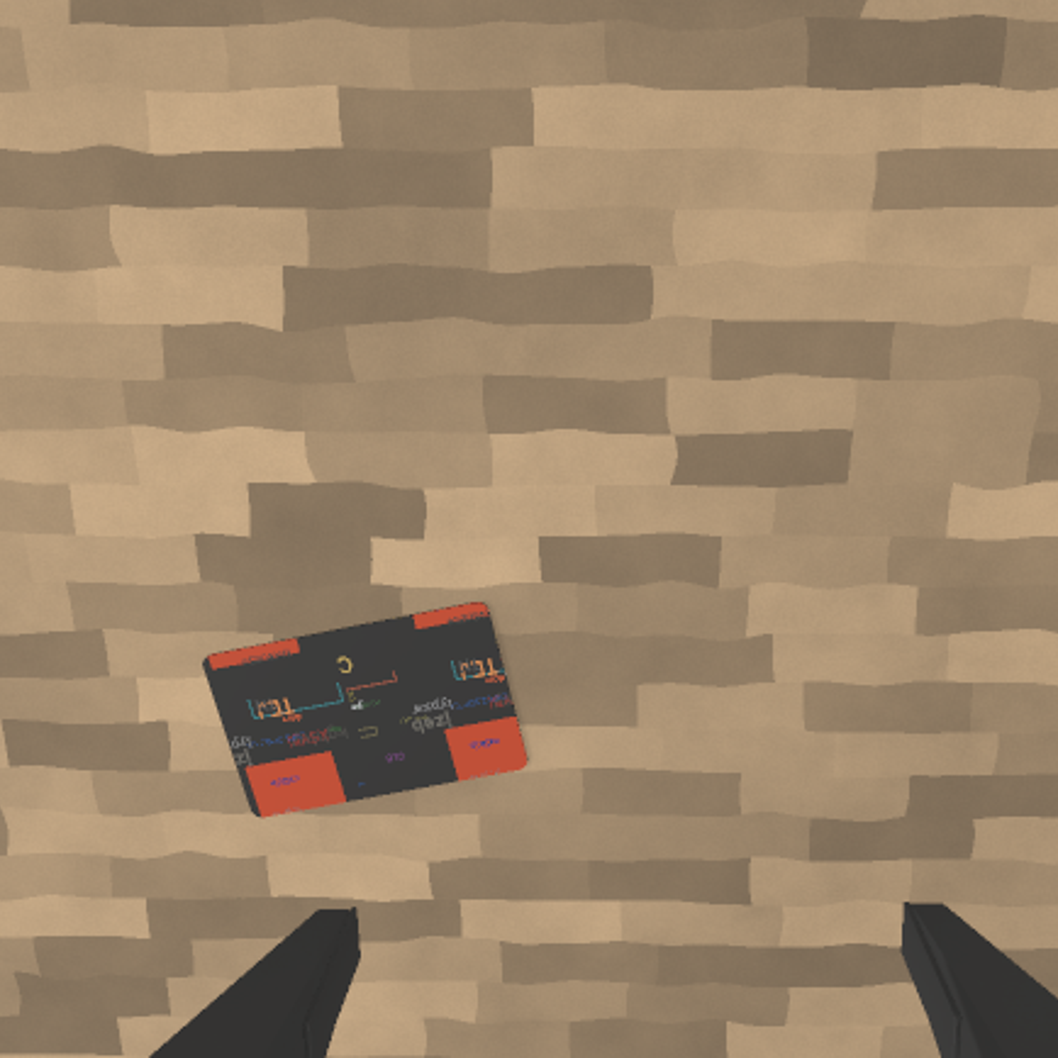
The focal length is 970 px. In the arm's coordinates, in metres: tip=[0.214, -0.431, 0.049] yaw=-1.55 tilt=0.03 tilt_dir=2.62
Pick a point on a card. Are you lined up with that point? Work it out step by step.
Card: pixel (366, 710)
Spot straight below the gripper: (632, 644)
Gap right in the picture: about -0.078 m
Gap up in the picture: about -0.020 m
Picture right, in the arm's axes = (cos(yaw), sin(yaw)) = (cos(-1.55), sin(-1.55)) = (0.021, -1.000)
Picture up, in the arm's axes = (-sin(yaw), cos(yaw)) = (1.000, 0.021)
Move = gap right * picture right + gap up * picture up = -0.078 * (0.021, -1.000) + (-0.020) * (1.000, 0.021) = (-0.022, 0.078) m
Target = tip + move = (0.214, -0.431) + (-0.022, 0.078) = (0.192, -0.353) m
Distance to move = sqrt((-0.022)^2 + 0.078^2) = 0.081 m
Lined up (within 0.02 m)? 0.081 >= 0.02, so no
